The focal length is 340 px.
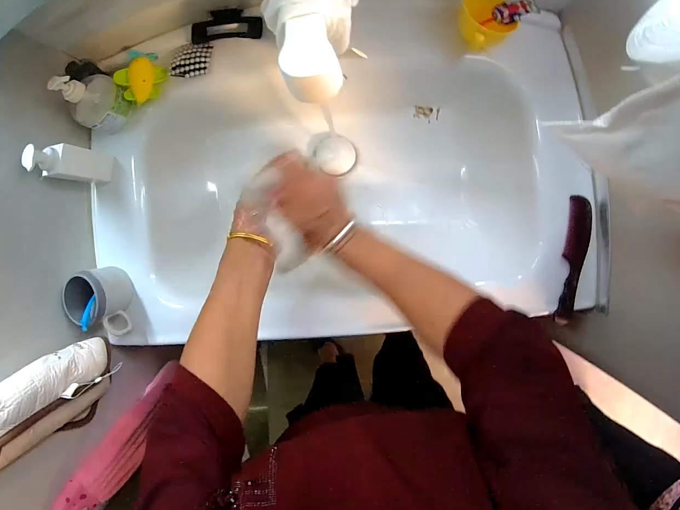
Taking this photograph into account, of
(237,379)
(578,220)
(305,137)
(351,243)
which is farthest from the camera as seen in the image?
(305,137)

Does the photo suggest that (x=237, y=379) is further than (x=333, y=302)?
No

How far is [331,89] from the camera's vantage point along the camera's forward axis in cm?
24.9

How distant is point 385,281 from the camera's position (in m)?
0.35

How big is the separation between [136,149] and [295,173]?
12.44 inches

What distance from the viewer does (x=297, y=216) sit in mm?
362

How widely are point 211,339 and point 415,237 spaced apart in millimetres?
353

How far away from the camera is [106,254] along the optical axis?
1.497ft

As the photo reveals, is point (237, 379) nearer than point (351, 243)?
Yes

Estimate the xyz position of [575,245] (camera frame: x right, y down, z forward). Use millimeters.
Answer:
(354, -22, 421)

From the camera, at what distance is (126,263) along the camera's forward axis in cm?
46.2

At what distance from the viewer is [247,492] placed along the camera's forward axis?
199mm

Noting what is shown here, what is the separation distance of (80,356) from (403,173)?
0.57 metres

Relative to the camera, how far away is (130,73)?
0.39 meters

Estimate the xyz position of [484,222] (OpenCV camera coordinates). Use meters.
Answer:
(0.220, -0.053, 0.487)

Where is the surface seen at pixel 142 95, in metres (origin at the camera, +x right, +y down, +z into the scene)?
(-0.297, -0.253, 0.414)

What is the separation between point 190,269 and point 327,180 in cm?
30.5

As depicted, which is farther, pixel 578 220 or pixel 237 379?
pixel 578 220

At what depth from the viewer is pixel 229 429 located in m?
0.27

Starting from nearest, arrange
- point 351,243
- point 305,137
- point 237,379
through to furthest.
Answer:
point 237,379, point 351,243, point 305,137

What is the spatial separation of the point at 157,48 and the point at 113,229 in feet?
1.03

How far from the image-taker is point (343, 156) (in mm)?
562

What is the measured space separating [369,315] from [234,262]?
177 mm
